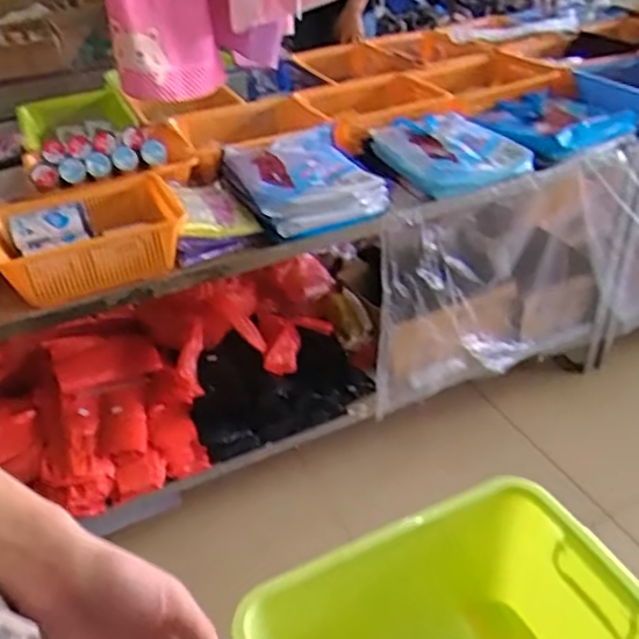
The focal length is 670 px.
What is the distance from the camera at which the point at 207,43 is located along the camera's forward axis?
5.214 feet

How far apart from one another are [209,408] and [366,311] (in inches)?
20.45

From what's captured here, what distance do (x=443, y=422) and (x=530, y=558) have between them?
1.004 metres

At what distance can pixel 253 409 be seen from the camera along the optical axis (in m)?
1.754

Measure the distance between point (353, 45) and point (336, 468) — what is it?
1.577 metres

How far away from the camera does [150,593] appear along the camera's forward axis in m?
0.414

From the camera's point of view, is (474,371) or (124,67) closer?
(124,67)

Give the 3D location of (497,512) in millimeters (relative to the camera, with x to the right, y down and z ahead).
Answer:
(285, 309, 1067)

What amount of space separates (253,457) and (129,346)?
19.12 inches

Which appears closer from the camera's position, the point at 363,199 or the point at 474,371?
the point at 363,199

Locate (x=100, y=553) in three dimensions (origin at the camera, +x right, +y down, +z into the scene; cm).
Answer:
(-13.6, 14.5, 41.4)

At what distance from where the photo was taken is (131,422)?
1654 millimetres

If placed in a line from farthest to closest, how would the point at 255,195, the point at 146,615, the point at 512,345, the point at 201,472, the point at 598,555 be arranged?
1. the point at 512,345
2. the point at 201,472
3. the point at 255,195
4. the point at 598,555
5. the point at 146,615

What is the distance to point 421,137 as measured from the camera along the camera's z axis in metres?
1.724

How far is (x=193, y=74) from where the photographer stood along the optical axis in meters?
1.591

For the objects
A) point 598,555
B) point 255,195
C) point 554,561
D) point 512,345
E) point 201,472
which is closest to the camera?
point 598,555

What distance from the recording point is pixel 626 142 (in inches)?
72.41

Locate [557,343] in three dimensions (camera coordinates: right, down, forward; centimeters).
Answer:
(79.3, 7.9, 222.7)

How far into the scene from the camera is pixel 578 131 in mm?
1772

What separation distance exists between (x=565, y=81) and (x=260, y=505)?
157.9 cm

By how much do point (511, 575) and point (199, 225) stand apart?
889 millimetres

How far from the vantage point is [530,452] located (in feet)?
6.304
